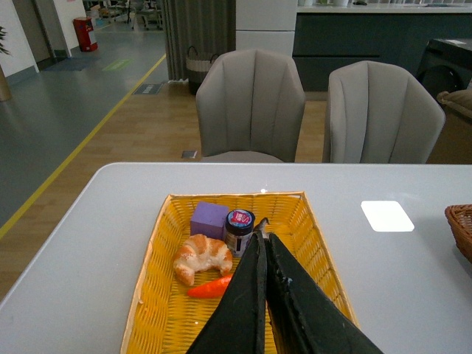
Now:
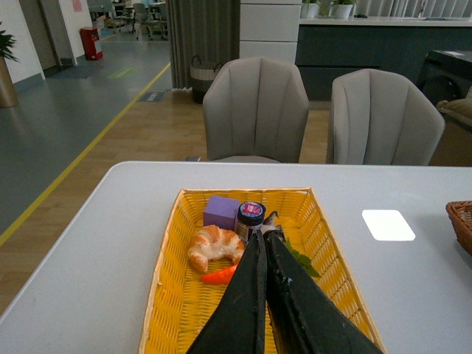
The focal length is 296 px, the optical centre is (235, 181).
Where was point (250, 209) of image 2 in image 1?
[238, 217]
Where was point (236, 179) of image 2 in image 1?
[228, 180]
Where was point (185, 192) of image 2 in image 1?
[172, 197]
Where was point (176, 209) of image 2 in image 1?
[162, 216]
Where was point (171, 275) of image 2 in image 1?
[154, 291]
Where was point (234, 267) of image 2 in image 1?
[222, 278]
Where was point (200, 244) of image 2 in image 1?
[185, 256]
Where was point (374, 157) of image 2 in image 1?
[372, 152]
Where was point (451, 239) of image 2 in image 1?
[450, 244]
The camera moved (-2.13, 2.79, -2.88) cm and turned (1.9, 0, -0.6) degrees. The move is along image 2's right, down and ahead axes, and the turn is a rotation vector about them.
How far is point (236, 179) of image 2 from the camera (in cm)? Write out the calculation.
In image 1: (228, 180)
Lens distortion: small
Corrected for the turn = (228, 180) rotated by (-1.9, 0, 0.6) degrees = (228, 190)
Disparity in y = 190 - 179 = 11 px
Pixels from centre = 190 - 181 = 9 px
Depth = (focal length * move down - pixels from centre * move ahead) / disparity = (296 * 2.79 - 9 * (-2.88)) / 11 = (825.84 - (-25.92)) / 11 = 851.76 / 11 = 77.4 cm
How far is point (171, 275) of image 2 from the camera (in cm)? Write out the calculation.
In image 1: (154, 291)
Lens distortion: small
Corrected for the turn = (154, 291) rotated by (-1.9, 0, 0.6) degrees = (152, 301)
Disparity in y = 301 - 275 = 26 px
Pixels from centre = 301 - 181 = 120 px
Depth = (focal length * move down - pixels from centre * move ahead) / disparity = (296 * 2.79 - 120 * (-2.88)) / 26 = (825.84 - (-345.6)) / 26 = 1171.44 / 26 = 45.1 cm
